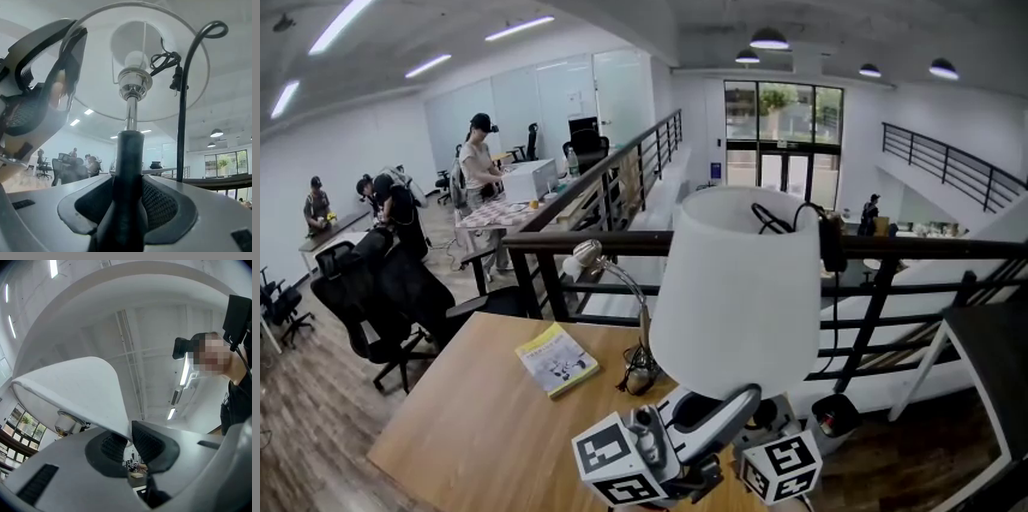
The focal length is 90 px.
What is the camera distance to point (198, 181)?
47.1 centimetres

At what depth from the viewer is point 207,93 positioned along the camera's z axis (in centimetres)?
263.3

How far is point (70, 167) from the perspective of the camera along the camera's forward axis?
148.4 centimetres

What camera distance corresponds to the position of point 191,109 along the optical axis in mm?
3621

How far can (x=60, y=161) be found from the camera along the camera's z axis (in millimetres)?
1526
